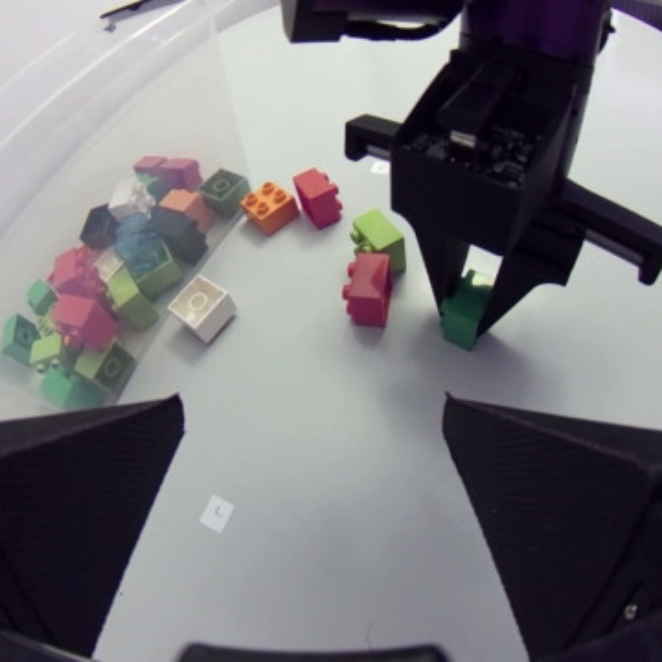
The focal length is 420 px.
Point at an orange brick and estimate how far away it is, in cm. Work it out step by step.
Pixel: (269, 205)
Edges: (251, 222), (287, 194)
Size in pixels = sqrt((287 - 251)**2 + (222 - 194)**2) = 46 px
True size ~ 3.4 cm
Depth = focal length * true size / size in pixels = 420 * 3.4 / 46 = 31.0 cm
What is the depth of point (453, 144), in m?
0.108
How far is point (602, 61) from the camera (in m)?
0.386
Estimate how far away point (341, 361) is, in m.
0.241
